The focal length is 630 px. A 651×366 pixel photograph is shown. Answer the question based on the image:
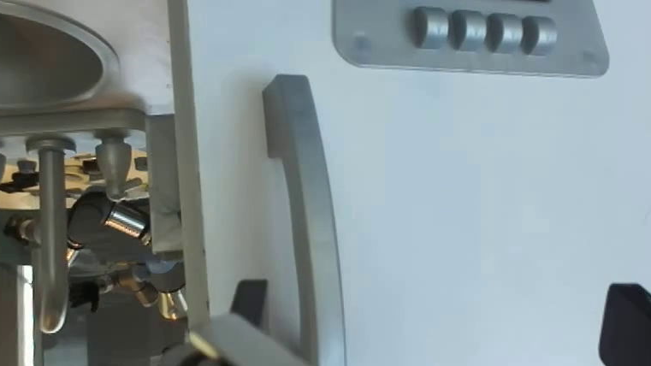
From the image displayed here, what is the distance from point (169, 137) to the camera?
12.24 inches

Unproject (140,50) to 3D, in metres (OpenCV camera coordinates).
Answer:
(-0.116, -0.083, 0.397)

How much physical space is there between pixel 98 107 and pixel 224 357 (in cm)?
41.4

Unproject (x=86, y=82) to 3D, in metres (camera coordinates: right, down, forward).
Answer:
(-0.165, -0.069, 0.437)

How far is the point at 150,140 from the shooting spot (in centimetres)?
31.5

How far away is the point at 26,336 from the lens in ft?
10.309

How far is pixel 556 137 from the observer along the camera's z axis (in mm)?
273

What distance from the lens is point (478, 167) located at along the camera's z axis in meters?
0.258

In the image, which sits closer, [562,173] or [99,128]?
[562,173]

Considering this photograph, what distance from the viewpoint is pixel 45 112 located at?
0.476 meters

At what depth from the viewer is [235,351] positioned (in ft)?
0.350

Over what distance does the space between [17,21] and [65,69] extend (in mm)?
41

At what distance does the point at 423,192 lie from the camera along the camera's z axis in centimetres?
24.8

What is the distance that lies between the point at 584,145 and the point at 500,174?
0.148ft

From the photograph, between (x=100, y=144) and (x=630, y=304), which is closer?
(x=630, y=304)

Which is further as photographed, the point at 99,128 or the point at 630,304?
the point at 99,128

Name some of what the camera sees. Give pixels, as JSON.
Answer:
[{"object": "handle", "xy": [316, 221]}]

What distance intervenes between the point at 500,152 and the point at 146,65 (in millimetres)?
254
